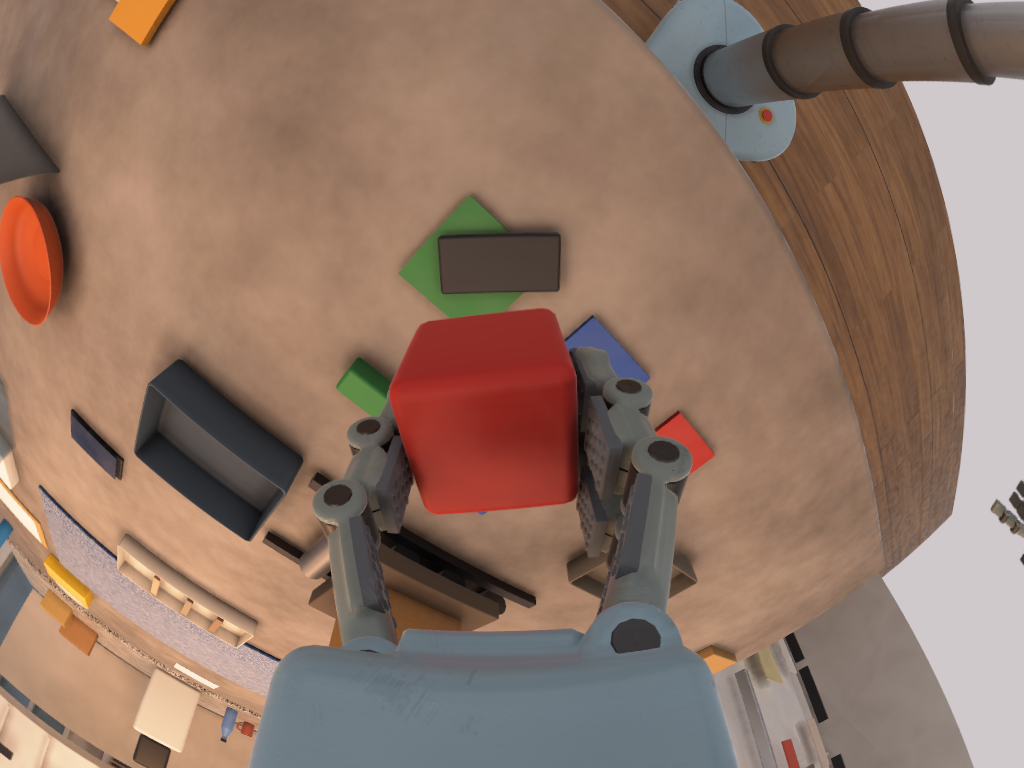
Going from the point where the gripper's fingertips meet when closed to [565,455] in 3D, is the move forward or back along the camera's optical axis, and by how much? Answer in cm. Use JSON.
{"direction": "back", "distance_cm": 3.3}

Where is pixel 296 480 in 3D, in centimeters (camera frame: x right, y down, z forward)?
(-27.1, 12.1, 45.7)

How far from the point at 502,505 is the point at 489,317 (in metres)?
0.061

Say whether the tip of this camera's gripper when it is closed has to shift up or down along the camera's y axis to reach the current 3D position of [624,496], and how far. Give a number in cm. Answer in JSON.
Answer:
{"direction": "down", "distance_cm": 1.7}

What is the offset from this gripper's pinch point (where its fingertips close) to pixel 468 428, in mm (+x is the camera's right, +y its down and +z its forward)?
(-6, 1, -39)

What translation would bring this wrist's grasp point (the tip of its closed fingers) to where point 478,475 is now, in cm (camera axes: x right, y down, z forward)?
(-0.4, 1.5, -3.0)

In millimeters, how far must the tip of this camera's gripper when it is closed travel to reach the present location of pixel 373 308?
251

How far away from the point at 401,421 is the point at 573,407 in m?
0.046

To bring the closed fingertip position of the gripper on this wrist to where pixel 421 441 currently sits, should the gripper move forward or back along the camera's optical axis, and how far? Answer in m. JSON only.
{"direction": "back", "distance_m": 0.037}

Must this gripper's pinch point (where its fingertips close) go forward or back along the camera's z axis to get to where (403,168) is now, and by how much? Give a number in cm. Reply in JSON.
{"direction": "forward", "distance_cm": 14.7}

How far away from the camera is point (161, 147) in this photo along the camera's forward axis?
0.251m

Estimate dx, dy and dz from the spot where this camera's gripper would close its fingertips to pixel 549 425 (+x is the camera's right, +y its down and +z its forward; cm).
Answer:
(1.5, 0.0, -3.9)

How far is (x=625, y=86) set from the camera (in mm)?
260

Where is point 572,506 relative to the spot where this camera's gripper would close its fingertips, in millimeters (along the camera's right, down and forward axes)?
(80, 139, 337)

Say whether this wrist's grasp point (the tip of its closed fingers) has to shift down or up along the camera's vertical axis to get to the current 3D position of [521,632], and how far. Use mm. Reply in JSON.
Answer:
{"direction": "down", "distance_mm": 28}

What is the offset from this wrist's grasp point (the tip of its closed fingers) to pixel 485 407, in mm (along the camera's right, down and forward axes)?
(-1, -5, -42)

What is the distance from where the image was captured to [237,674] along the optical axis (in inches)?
36.44

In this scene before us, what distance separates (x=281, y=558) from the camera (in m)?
0.546

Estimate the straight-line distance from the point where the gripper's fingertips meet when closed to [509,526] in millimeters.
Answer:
392

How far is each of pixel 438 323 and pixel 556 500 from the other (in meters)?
0.070
